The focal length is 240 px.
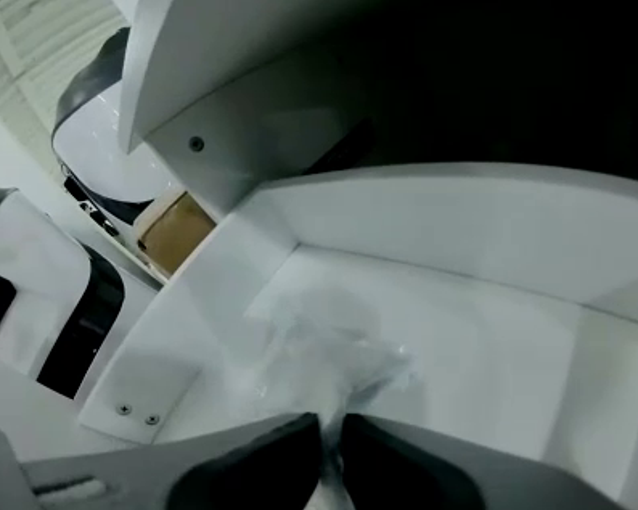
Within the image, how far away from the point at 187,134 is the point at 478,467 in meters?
0.31

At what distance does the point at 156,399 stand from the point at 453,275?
0.30m

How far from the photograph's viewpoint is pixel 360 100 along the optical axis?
0.37 meters

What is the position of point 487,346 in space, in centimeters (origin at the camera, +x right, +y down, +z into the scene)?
(10.6, 5.4, 12.4)

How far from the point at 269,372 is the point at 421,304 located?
13.7 cm

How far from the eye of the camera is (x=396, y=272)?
0.20 meters

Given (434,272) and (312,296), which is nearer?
(434,272)

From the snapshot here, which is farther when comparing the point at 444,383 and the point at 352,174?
the point at 352,174

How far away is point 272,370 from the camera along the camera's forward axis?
0.613 ft

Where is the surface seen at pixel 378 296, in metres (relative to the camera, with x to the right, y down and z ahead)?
(0.049, 0.034, 0.193)

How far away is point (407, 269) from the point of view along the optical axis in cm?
19.3

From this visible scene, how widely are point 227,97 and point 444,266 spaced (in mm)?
270

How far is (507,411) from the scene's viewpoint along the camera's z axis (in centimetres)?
9.2

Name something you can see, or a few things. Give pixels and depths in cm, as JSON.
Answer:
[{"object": "open white desk drawer", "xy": [494, 232], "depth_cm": 11.7}]

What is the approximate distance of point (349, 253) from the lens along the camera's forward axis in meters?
0.24

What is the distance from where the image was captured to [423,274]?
18.2 centimetres

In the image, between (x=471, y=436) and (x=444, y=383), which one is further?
(x=444, y=383)

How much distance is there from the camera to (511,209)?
0.10 metres
